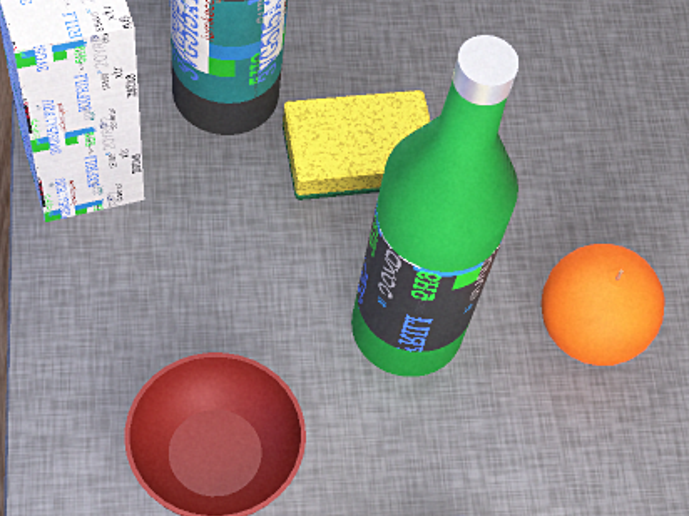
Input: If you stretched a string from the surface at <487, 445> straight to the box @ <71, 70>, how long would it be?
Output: Approx. 35.1 cm.
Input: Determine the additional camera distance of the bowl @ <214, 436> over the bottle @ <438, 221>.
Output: Approx. 13.4 cm.
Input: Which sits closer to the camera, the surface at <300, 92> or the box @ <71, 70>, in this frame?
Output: The box @ <71, 70>.
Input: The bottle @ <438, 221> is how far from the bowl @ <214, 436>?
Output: Approx. 23.1 cm.
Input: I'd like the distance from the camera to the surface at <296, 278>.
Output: Approx. 98.2 cm.
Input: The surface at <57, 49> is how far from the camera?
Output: Approx. 82.5 cm.
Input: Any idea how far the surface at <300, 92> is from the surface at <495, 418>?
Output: Approx. 28.1 cm.
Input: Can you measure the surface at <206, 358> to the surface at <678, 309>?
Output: Approx. 33.0 cm.
